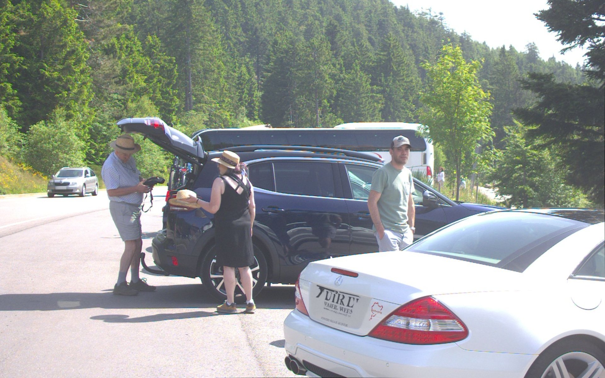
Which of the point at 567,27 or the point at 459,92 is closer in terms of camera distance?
the point at 567,27

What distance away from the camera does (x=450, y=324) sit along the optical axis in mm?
5343

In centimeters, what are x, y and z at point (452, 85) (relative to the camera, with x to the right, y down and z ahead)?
(380, -248, 2710)

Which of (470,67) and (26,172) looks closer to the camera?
(470,67)

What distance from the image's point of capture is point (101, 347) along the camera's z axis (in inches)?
347

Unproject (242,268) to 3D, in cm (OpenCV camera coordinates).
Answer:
(-57, 81, 1054)

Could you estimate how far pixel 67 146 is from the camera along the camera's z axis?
71.8m

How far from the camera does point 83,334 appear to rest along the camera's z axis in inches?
369

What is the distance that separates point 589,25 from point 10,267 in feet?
36.8

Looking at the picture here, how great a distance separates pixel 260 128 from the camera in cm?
5431

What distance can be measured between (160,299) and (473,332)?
6749mm

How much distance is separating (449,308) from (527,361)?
486mm

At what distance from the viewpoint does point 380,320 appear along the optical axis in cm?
565

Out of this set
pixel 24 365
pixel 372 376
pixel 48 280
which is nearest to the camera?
pixel 372 376

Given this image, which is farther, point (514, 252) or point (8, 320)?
point (8, 320)

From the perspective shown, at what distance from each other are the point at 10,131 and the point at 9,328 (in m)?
57.2

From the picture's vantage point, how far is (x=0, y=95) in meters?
68.9

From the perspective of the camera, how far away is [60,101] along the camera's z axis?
79.5 m

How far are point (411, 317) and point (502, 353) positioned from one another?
48 cm

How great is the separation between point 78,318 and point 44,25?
238 ft

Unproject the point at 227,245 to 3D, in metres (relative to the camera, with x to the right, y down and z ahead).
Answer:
(-0.71, 0.59, 10.51)

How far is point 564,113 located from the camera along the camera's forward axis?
2046 cm

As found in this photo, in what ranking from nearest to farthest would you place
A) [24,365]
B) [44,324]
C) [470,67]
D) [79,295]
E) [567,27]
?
[24,365] → [44,324] → [79,295] → [567,27] → [470,67]
